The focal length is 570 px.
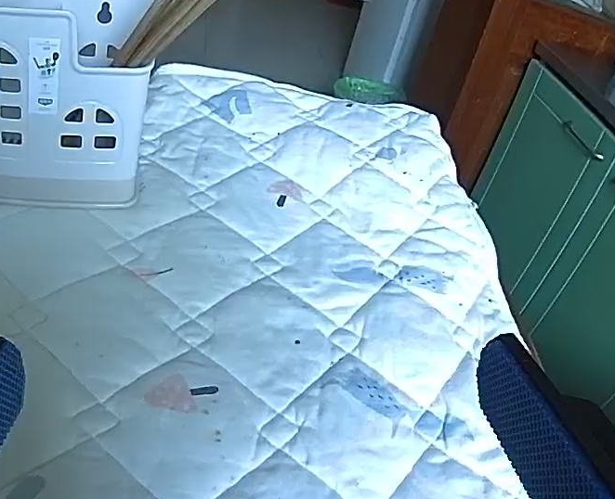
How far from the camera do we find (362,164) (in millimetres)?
485

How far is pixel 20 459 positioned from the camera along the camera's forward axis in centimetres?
23.0

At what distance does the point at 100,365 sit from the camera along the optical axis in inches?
11.18

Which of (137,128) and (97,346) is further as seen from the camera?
(137,128)

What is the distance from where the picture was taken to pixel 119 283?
12.99 inches

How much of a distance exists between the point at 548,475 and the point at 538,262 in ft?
3.927

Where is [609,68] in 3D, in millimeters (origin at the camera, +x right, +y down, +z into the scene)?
(755, -417, 1216)

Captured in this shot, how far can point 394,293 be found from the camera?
385mm

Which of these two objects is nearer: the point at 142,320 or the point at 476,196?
the point at 142,320

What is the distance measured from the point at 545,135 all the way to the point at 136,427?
45.23 inches

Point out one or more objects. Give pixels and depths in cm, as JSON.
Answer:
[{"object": "quilted cloth", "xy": [249, 294], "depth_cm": 35.3}, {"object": "white plastic utensil holder", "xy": [7, 99], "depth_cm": 30.3}]

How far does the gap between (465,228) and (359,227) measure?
91mm

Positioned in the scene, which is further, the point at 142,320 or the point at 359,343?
the point at 359,343

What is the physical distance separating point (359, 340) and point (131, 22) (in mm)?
253

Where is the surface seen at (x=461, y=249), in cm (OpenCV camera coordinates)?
(12.0, 0.1, 43.5)

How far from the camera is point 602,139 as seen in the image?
0.999m

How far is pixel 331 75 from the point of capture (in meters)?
2.590

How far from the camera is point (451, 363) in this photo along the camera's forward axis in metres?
0.350
